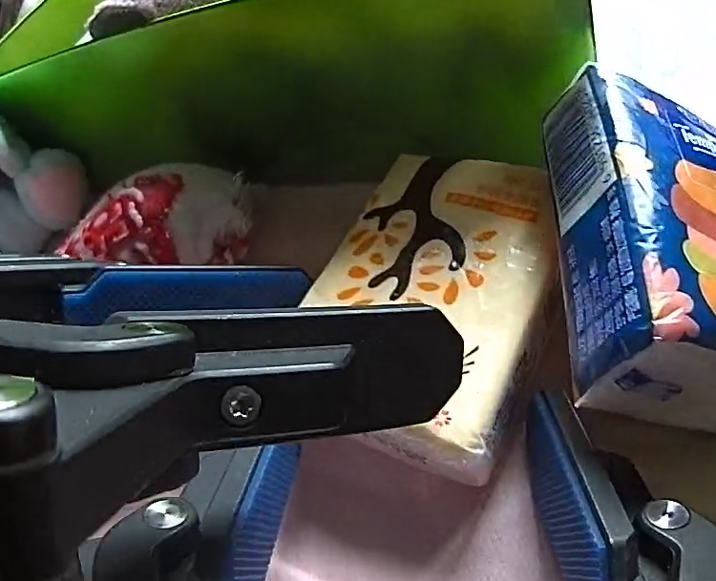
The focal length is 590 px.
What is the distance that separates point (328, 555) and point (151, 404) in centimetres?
7.7

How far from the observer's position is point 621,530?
72 millimetres

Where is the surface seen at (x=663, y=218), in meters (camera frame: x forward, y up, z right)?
(0.092, 0.012, 0.053)

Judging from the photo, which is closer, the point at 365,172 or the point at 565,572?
the point at 565,572

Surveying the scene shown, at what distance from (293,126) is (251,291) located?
65 millimetres

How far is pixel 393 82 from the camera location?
148 millimetres

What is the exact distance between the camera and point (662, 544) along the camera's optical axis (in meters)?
0.069

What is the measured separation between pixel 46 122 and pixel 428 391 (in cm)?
20.0

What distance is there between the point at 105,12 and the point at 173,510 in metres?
0.149

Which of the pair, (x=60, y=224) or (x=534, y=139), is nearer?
(x=534, y=139)

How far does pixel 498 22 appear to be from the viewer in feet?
0.402

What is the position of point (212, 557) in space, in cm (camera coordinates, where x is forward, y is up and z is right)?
(7.5, -3.8, -2.1)

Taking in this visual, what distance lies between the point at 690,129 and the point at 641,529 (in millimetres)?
89

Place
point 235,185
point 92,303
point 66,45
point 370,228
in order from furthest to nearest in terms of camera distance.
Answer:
point 66,45, point 235,185, point 370,228, point 92,303

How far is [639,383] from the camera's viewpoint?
87 mm

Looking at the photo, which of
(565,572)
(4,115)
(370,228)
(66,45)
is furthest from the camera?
(66,45)

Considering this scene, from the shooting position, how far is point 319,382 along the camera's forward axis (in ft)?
0.241

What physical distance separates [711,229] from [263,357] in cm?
8.2

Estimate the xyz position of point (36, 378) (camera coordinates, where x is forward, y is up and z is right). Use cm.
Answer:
(5.3, -0.9, -3.3)

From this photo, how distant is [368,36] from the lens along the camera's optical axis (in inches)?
5.41

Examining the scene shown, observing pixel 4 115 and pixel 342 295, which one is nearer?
pixel 342 295

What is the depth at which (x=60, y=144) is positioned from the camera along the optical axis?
0.218 metres

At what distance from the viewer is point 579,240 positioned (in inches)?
4.07
